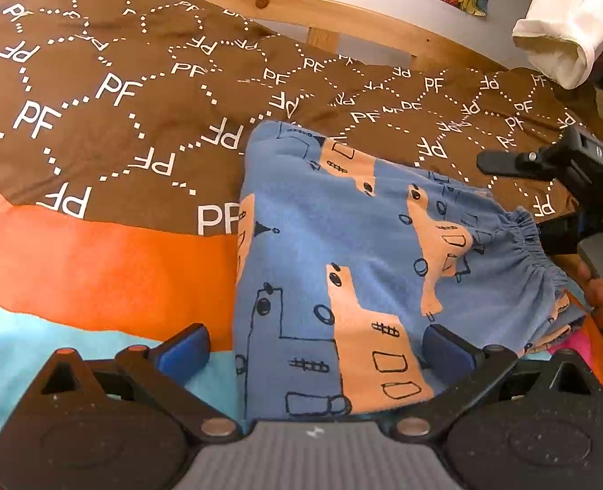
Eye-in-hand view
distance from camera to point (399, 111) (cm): 37.8
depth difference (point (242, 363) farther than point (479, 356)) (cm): 3.4
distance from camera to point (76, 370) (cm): 7.0
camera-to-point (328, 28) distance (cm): 45.0
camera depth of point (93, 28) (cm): 22.2
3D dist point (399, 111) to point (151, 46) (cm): 29.4
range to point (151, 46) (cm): 26.1
